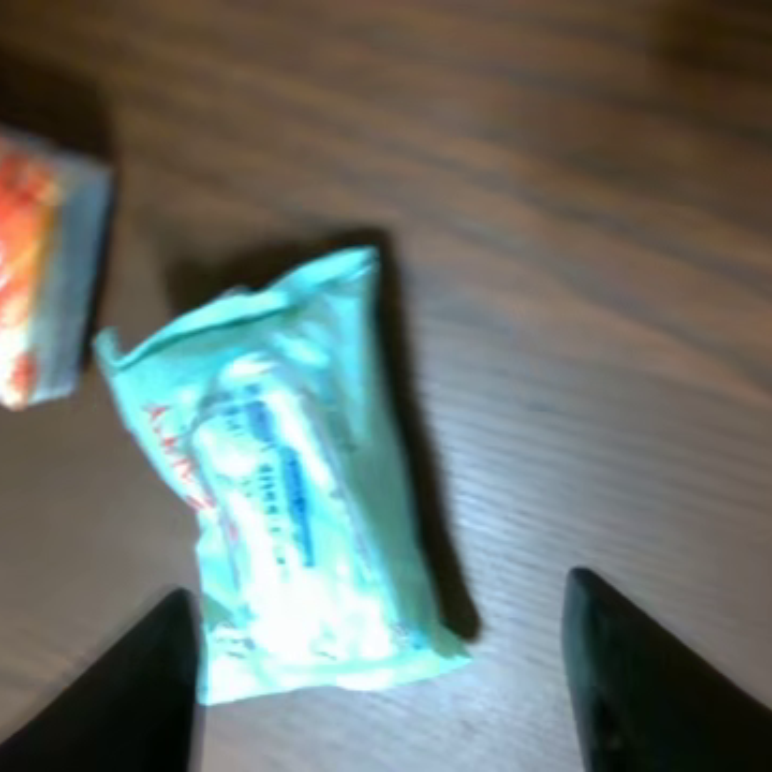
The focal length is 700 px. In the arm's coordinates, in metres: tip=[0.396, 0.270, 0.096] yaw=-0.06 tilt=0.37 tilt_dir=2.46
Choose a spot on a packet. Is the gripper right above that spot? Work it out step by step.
Packet: at (249, 389)
Going straight down, the gripper lands at: (481, 431)
Gap right in the image ≈ -0.051 m
Gap up in the image ≈ 0.016 m
Image right, in the arm's axes = (cos(yaw), sin(yaw)) = (cos(-0.06), sin(-0.06)) = (0.998, -0.060)
Image up, in the arm's axes = (-sin(yaw), cos(yaw)) = (0.060, 0.998)
Move = gap right * image right + gap up * image up = -0.051 * (0.998, -0.060) + 0.016 * (0.060, 0.998) = (-0.050, 0.019) m
Goal = tip + move = (0.396, 0.270) + (-0.050, 0.019) = (0.346, 0.289) m
Distance to move = sqrt((-0.050)^2 + 0.019^2) = 0.053 m
Lined up (within 0.02 m)? 0.053 >= 0.02, so no
